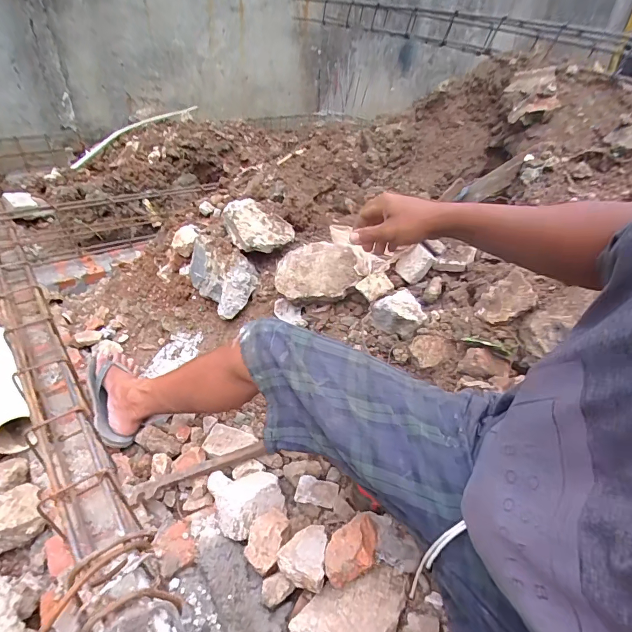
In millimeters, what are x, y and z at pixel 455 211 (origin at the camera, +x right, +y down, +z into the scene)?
(174, -131, 494)

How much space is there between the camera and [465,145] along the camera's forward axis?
982 mm

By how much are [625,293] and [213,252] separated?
2.901 feet

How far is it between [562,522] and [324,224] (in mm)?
896

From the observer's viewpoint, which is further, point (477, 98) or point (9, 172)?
point (9, 172)

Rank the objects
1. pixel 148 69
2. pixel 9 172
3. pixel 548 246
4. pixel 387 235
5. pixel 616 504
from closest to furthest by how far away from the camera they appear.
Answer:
1. pixel 616 504
2. pixel 548 246
3. pixel 387 235
4. pixel 9 172
5. pixel 148 69

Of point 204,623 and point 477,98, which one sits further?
point 477,98

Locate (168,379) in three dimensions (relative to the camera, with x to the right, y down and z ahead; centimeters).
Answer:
(-29.0, 12.6, 77.6)

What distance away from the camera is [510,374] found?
2.548 ft

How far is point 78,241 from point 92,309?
1.456 feet

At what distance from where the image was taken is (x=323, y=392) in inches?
21.48

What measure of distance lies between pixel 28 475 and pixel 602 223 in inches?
39.39

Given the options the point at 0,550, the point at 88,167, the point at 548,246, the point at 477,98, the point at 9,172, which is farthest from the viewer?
the point at 9,172

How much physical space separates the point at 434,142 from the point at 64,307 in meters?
1.168

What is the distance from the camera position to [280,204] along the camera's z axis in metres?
1.031

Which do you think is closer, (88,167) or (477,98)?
(477,98)

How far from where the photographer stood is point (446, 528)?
405 millimetres

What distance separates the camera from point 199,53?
237.3 centimetres

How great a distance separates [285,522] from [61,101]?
251.4 cm

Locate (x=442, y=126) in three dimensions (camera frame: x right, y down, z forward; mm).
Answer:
(332, -495, 1031)

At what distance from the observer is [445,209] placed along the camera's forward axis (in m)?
0.497

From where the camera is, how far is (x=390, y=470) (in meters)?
0.462

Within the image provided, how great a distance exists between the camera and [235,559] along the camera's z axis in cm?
64.0
